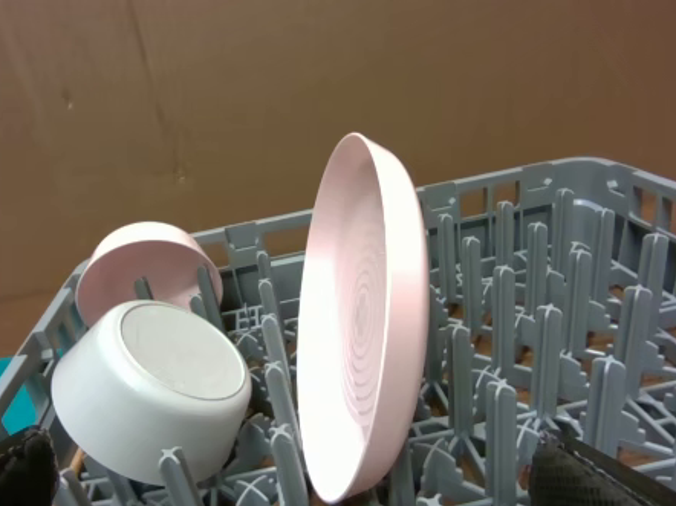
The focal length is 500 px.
**how wide the white bowl at (150, 384) is? I need it in millimetres.**
Close to 107 mm.

